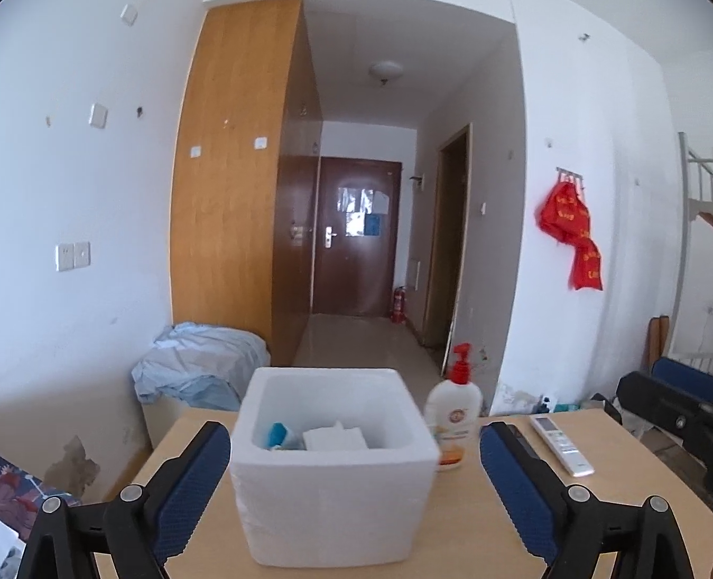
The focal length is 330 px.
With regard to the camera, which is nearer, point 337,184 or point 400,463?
point 400,463

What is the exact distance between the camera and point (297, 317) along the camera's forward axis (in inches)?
111.31

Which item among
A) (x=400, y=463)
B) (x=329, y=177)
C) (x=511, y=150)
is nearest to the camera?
(x=400, y=463)

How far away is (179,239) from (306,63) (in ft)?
5.00

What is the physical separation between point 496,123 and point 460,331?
1525mm

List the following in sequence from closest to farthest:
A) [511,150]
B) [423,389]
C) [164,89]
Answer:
1. [164,89]
2. [511,150]
3. [423,389]

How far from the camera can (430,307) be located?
10.371 feet

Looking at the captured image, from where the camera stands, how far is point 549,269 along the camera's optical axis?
1589 mm

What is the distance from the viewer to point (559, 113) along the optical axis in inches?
56.32

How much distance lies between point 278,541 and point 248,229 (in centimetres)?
154.0

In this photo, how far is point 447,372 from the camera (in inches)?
97.46

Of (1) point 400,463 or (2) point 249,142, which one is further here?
(2) point 249,142

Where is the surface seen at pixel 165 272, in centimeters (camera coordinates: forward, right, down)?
(153.4, -102.2, -11.9)

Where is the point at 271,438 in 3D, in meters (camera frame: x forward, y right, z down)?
(0.311, -0.091, 0.156)

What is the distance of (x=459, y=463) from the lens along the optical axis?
0.42m

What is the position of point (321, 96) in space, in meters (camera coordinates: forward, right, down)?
(3.068, -0.364, -2.102)

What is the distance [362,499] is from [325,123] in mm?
4364

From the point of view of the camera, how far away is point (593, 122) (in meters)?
1.44

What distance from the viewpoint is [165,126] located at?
1316 mm

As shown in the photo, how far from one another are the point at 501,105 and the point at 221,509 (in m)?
2.30

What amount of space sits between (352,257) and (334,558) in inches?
157.53

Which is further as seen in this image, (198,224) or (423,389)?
(423,389)

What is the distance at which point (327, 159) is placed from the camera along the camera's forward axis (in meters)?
3.96
